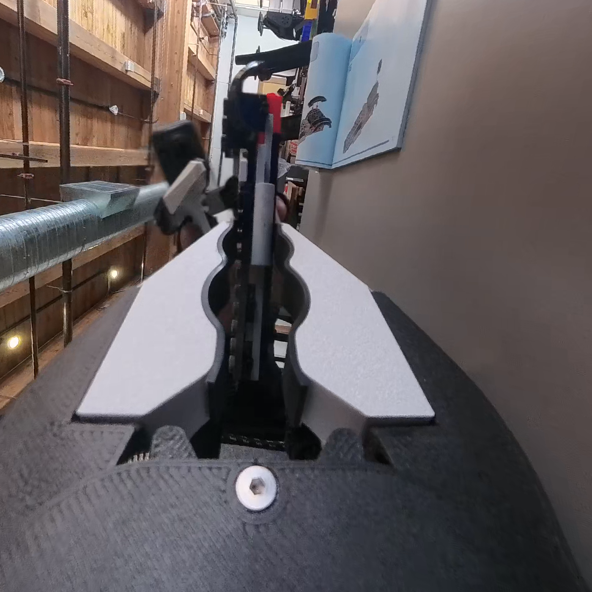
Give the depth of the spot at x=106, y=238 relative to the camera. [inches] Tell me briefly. The spot at x=106, y=238 is at a depth of 126.0in.
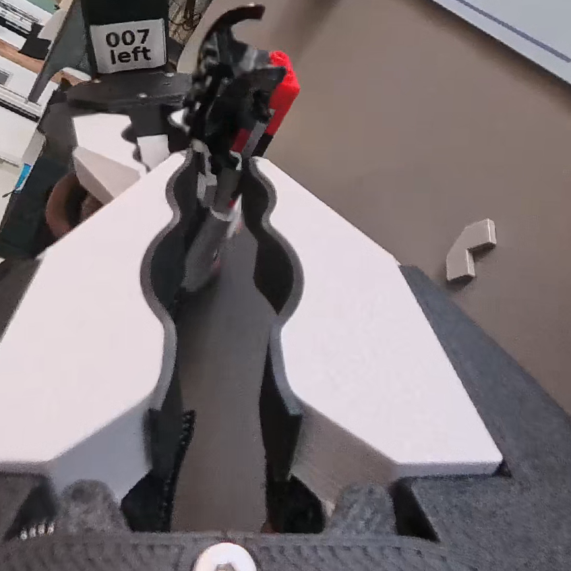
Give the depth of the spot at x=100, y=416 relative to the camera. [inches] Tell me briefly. The spot at x=100, y=416 is at a depth of 2.7in.
